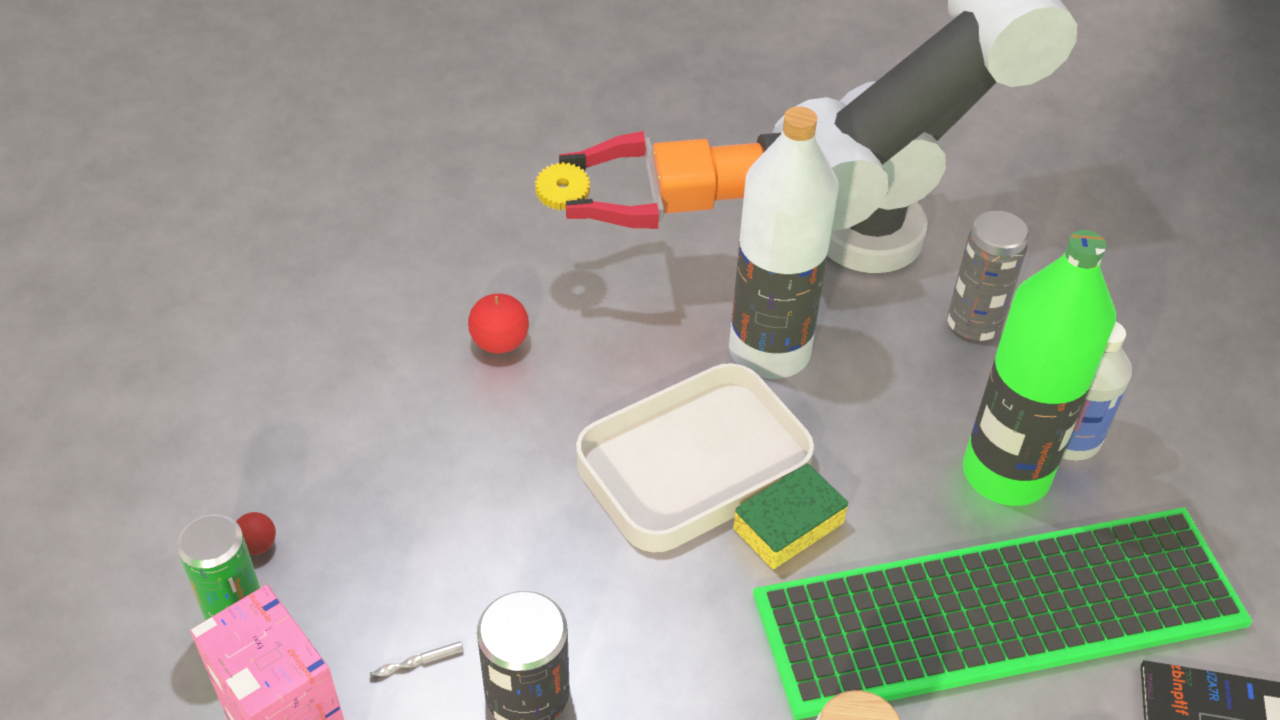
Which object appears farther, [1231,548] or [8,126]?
[8,126]

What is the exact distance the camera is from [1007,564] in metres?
1.307

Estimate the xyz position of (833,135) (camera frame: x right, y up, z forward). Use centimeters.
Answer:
(19.7, 22.9, 143.1)

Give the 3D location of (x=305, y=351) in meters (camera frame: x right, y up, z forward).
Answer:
(-0.354, 0.009, 1.485)

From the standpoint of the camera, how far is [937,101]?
142.1cm

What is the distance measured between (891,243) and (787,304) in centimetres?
23.2

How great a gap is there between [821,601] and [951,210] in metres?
0.584

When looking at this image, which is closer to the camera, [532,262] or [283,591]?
[283,591]

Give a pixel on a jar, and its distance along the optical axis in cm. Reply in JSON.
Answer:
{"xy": [988, 275], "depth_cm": 143.6}

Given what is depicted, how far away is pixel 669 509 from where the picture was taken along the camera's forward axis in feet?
4.445

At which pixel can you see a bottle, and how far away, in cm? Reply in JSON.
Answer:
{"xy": [783, 251], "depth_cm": 133.5}

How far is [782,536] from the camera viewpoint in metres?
1.299

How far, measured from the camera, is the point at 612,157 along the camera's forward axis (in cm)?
147.7

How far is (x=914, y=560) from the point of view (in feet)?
4.292

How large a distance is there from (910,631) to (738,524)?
0.187 metres

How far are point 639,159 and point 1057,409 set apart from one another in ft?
2.124

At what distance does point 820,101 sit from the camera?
1468 millimetres

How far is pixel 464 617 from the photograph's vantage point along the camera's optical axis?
1.274 meters

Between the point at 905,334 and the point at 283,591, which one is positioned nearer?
the point at 283,591
